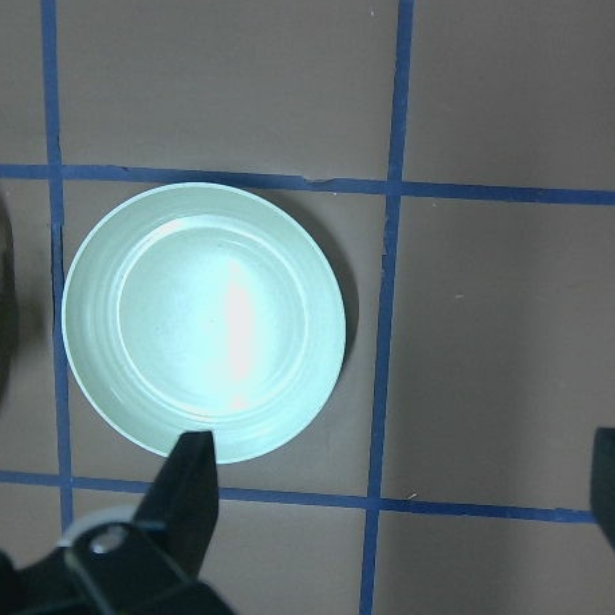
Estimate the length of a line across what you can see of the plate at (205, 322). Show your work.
Actual size ≈ 19.4 cm
Edges: (65, 302), (345, 342)
Apparent size = √((345 − 65)² + (342 − 302)²) = 283 px
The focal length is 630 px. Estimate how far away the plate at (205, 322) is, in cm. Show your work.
Depth = focal length × actual size ÷ apparent size = 630 × 19.4 ÷ 283 = 43.2 cm
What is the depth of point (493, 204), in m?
0.428
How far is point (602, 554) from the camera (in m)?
0.476
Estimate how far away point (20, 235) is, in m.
0.447
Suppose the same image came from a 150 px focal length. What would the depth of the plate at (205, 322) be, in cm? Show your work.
Depth = focal length × actual size ÷ apparent size = 150 × 19.4 ÷ 283 = 10.3 cm
